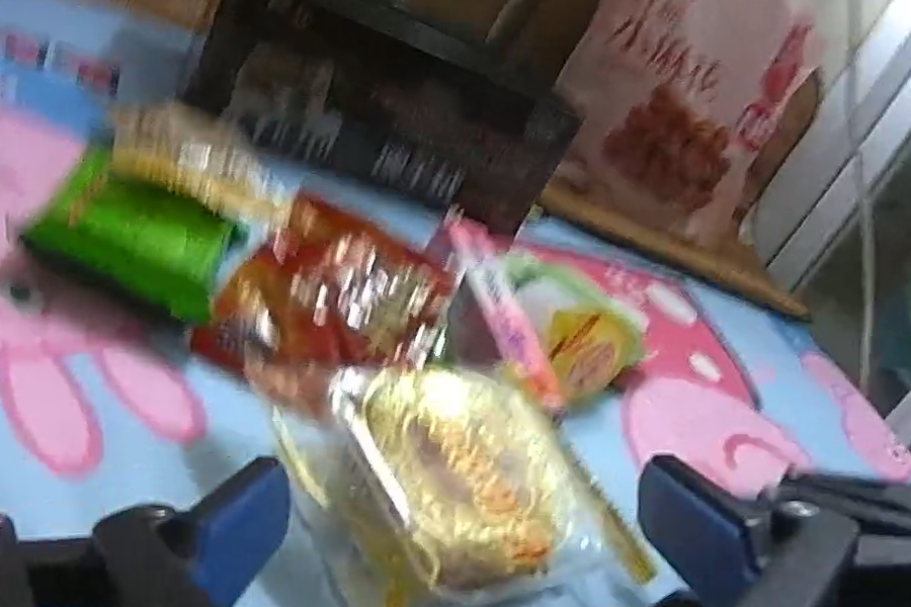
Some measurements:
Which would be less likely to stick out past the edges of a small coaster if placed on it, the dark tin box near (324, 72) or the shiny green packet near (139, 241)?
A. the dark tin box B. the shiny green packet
B.
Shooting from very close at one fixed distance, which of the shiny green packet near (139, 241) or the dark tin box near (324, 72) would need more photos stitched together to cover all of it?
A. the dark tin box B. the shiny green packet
A.
